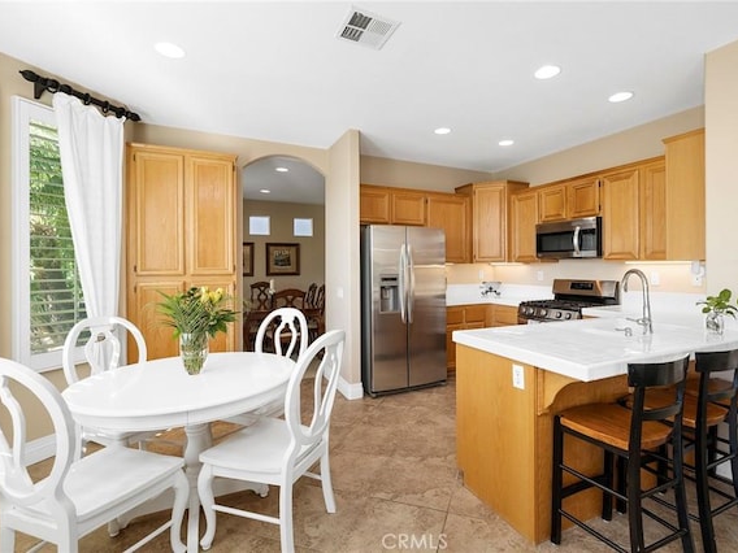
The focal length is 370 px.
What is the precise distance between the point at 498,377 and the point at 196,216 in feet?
9.57

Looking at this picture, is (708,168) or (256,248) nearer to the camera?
(708,168)

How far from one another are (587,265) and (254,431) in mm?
3818

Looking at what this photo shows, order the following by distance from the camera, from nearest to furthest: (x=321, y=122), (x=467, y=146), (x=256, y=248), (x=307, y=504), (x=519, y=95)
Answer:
(x=307, y=504)
(x=519, y=95)
(x=321, y=122)
(x=467, y=146)
(x=256, y=248)

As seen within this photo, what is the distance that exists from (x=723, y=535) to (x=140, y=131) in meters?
5.02

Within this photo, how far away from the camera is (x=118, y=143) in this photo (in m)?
3.06

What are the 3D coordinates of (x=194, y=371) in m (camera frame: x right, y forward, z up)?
(-0.94, 2.03, -0.51)

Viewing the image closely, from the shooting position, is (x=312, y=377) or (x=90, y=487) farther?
(x=312, y=377)

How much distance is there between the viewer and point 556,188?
4.10m

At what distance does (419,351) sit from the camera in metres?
4.13

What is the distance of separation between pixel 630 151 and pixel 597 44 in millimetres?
1888

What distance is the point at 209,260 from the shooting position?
11.5ft

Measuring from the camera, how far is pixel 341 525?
1.94 metres

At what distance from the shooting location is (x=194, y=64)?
250cm

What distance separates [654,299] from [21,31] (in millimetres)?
5175

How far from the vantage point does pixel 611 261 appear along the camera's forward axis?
3856 mm

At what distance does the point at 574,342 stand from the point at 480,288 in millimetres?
3297

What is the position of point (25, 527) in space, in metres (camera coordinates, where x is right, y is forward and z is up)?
(-1.24, 1.37, -0.91)

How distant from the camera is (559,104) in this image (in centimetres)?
313

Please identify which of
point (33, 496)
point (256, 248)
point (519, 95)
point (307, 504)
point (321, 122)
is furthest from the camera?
point (256, 248)

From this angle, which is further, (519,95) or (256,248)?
(256,248)

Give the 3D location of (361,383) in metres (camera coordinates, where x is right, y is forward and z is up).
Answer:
(-0.07, 4.00, -1.15)

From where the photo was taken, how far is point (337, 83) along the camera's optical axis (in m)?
2.76
